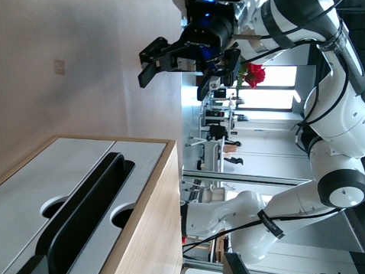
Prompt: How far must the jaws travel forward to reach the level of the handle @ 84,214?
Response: 11.5 cm

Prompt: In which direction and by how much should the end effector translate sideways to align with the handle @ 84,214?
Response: 5.7 cm to the left

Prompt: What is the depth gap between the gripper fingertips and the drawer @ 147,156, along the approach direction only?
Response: 24.6 cm

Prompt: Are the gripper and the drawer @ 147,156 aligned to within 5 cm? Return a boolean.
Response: true

